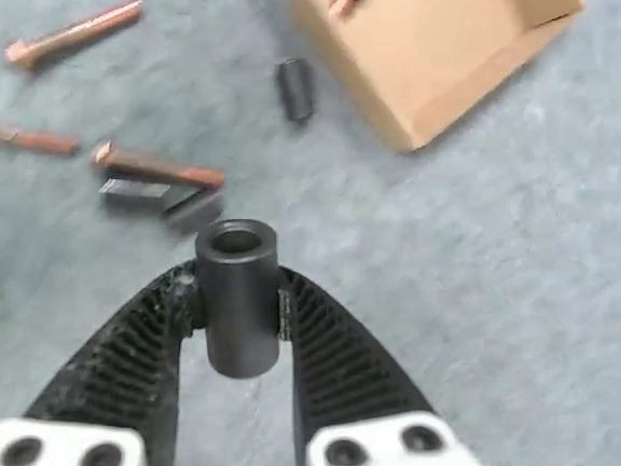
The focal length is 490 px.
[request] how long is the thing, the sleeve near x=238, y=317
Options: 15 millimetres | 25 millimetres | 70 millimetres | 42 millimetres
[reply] 42 millimetres
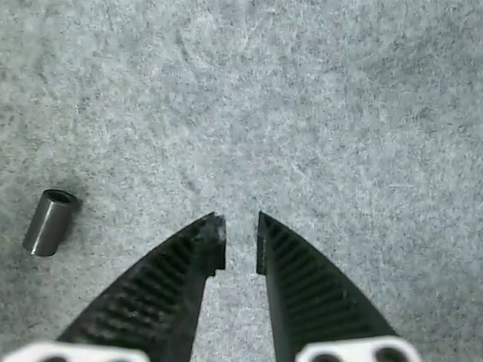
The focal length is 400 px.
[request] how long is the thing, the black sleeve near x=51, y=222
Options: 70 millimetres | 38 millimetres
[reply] 38 millimetres
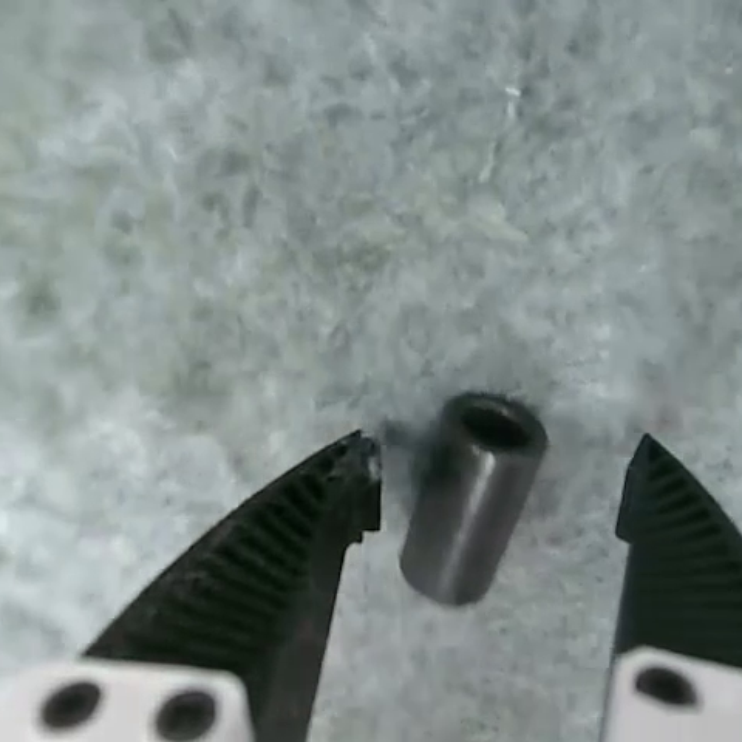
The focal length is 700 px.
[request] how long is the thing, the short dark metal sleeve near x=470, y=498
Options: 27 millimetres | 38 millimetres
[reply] 38 millimetres
